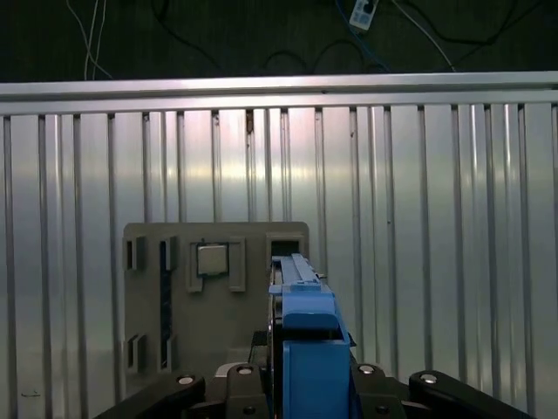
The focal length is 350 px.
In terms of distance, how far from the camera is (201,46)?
1.239 metres

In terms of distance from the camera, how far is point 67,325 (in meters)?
0.394

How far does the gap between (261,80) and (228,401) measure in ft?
1.213

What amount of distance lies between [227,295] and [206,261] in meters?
0.046

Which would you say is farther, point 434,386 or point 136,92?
point 136,92

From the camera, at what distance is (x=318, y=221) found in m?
0.402

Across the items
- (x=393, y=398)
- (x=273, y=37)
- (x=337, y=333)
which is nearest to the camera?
(x=393, y=398)

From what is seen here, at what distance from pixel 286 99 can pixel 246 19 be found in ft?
3.346

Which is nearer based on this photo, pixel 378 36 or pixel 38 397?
pixel 38 397

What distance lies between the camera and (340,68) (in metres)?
1.253

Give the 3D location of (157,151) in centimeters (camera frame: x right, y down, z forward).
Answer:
(-13.8, -7.2, 39.9)

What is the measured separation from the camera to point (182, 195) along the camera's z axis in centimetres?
40.1

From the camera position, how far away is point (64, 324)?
397 mm

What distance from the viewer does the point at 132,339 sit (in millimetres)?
375

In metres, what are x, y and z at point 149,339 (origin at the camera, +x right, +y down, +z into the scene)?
(-0.143, 0.141, 0.386)

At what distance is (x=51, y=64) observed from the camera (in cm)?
123.9

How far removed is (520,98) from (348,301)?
313 mm

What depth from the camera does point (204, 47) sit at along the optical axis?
4.066ft

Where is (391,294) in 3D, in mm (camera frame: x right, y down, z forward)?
(133, 95, 403)

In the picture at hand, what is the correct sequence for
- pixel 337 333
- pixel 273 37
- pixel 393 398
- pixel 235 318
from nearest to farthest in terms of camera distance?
pixel 393 398
pixel 337 333
pixel 235 318
pixel 273 37

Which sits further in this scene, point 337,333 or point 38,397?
point 38,397

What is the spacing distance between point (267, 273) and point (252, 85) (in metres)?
0.216

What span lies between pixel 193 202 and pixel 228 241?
0.062 meters
